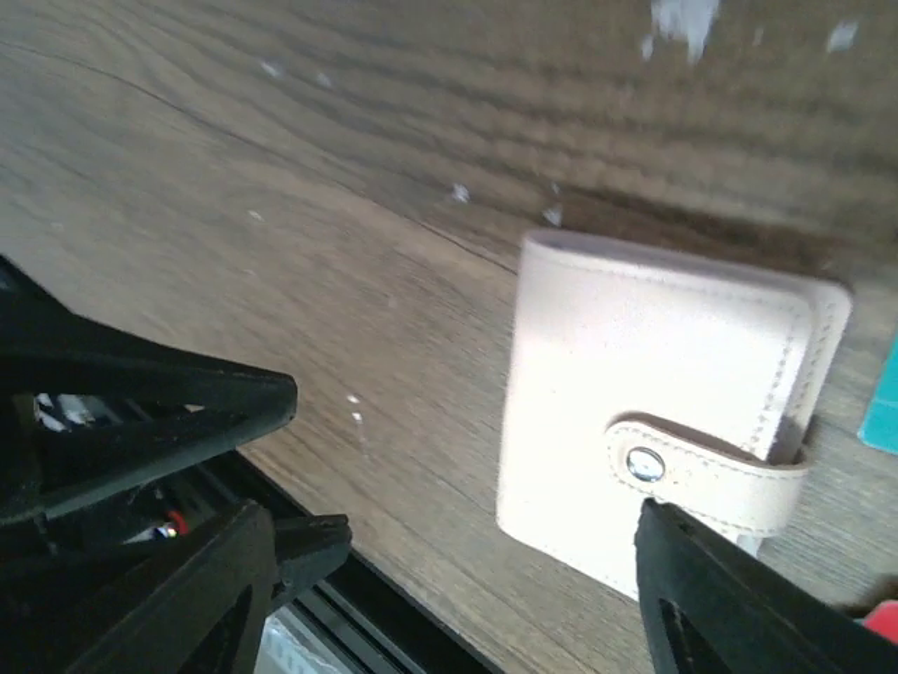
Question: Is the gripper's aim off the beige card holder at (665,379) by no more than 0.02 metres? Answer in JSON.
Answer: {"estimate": false}

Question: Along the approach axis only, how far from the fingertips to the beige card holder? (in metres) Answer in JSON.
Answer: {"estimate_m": 0.050}

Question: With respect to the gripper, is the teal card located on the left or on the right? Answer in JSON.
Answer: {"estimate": "right"}

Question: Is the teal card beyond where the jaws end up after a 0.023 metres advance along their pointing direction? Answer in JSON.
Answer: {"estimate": true}

